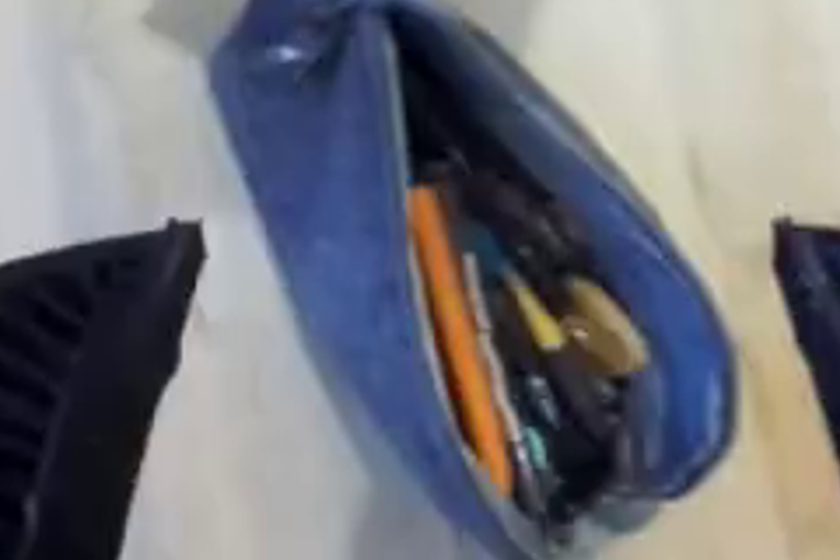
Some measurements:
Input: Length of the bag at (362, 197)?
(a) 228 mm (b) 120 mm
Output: (a)
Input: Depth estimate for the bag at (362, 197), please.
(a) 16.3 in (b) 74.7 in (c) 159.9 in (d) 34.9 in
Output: (a)
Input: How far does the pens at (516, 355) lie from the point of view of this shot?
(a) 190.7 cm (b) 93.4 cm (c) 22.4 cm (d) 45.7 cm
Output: (d)
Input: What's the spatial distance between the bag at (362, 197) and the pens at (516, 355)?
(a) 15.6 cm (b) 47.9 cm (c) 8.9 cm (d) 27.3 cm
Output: (c)
